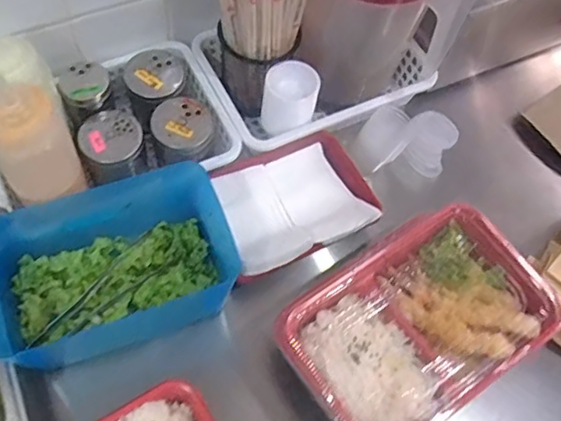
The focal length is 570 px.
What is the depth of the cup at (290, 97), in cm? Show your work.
Opposite edges: (289, 59), (289, 131)
Physical size: about 7.8 cm
Size in the image = 131 - 59 = 72 px
Depth = focal length * physical size / size in the image = 570 * 7.8 / 72 = 61.8 cm
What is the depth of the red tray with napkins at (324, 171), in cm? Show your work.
Opposite edges: (237, 278), (380, 214)
Physical size: about 16.1 cm
Size in the image = sqrt((380 - 237)^2 + (278 - 214)^2) = 157 px
Depth = focal length * physical size / size in the image = 570 * 16.1 / 157 = 58.5 cm
